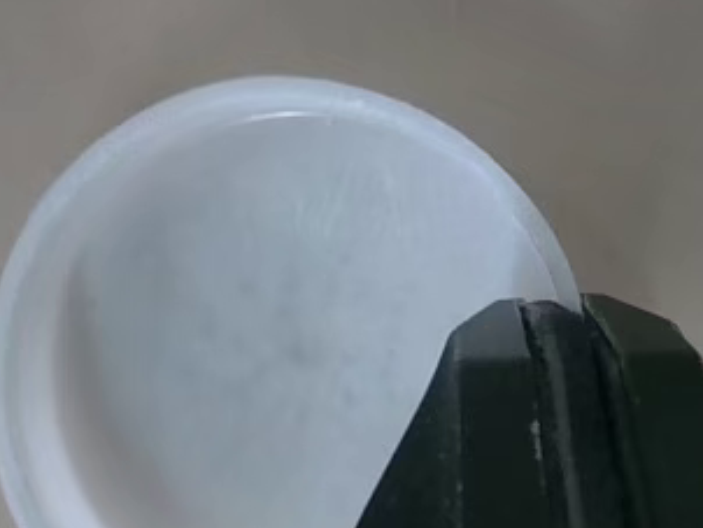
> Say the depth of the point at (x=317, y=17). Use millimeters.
Approx. 107 millimeters
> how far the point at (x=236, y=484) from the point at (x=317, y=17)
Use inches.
Approx. 2.2 inches
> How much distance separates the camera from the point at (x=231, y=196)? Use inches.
Approx. 4.1 inches
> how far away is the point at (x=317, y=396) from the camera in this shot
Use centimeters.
Approx. 10.9 centimeters
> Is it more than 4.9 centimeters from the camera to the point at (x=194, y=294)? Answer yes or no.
Yes
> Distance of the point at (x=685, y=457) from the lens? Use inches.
Approx. 2.4 inches
